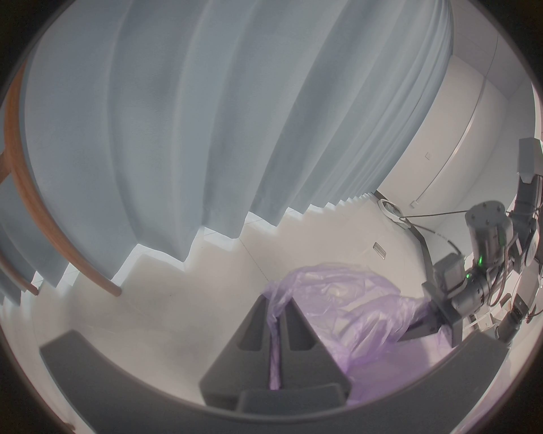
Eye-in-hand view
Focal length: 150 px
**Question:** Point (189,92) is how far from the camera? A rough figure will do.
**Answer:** Approximately 0.13 m.

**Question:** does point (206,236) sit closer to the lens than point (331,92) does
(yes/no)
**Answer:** No.

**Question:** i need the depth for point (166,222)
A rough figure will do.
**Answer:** Approximately 0.25 m.

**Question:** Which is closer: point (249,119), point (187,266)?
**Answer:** Point (249,119).

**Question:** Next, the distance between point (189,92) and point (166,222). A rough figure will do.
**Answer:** Approximately 0.23 m.

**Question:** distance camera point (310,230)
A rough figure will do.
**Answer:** Approximately 0.71 m.

